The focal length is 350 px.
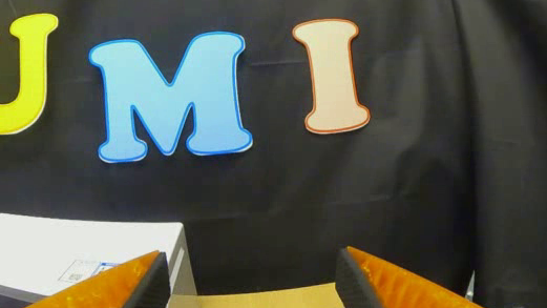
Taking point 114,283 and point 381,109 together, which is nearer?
point 114,283

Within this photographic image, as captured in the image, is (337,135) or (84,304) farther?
(337,135)

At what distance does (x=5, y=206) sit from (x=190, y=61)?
605 mm

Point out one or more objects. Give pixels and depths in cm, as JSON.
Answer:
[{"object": "microwave", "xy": [53, 251], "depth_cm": 40.6}]

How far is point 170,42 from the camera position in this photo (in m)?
0.648

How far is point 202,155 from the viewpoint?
69.7 centimetres

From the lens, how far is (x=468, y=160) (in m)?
0.732

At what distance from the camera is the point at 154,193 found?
68.9 cm

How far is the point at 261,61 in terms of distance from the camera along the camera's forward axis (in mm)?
695

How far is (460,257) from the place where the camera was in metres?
0.806

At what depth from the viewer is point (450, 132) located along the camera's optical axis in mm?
737

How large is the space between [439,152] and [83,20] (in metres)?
0.897

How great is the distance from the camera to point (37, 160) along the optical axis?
62.1 centimetres

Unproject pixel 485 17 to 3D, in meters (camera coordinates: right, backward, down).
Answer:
(0.512, -0.617, -0.344)

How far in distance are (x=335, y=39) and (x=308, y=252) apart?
0.567 metres

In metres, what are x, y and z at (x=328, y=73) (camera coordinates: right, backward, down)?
(0.124, -0.722, -0.202)

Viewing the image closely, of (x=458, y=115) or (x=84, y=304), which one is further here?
(x=458, y=115)

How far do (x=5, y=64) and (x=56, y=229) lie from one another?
0.454 meters
